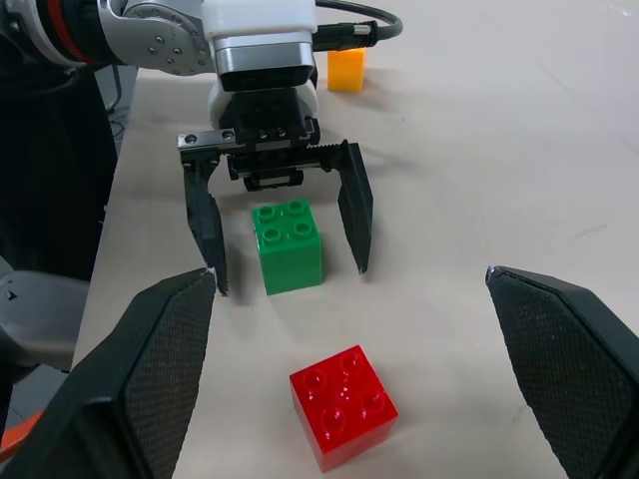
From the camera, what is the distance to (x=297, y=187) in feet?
0.847

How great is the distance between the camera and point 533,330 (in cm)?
8.2

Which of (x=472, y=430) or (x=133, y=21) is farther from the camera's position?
(x=133, y=21)

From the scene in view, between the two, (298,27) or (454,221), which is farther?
(454,221)

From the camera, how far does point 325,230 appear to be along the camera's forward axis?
0.775 ft

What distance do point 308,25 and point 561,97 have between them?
0.287 meters

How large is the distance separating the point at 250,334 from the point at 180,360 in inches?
4.82

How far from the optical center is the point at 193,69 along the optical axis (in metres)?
0.246

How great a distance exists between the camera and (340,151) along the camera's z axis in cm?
22.1

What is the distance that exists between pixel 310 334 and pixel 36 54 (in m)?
0.246

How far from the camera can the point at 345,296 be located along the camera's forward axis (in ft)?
0.682

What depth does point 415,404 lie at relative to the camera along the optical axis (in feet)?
0.553

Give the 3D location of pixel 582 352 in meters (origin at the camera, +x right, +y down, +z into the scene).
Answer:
(0.046, 0.020, 0.067)

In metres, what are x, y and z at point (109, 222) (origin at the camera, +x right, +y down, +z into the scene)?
(-0.127, -0.010, 0.245)

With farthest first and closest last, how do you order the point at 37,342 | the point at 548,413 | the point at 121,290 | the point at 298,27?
the point at 37,342 → the point at 121,290 → the point at 298,27 → the point at 548,413

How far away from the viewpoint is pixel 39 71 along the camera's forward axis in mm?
266

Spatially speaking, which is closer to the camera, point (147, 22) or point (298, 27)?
point (298, 27)

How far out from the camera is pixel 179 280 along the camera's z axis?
84 mm

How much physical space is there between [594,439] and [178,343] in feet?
0.243

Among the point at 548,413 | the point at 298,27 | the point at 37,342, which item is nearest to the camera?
the point at 548,413

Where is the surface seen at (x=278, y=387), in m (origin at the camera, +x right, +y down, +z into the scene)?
(-0.016, 0.067, 0.176)

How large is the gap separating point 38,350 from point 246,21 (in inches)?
14.19

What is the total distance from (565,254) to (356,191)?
0.127 m
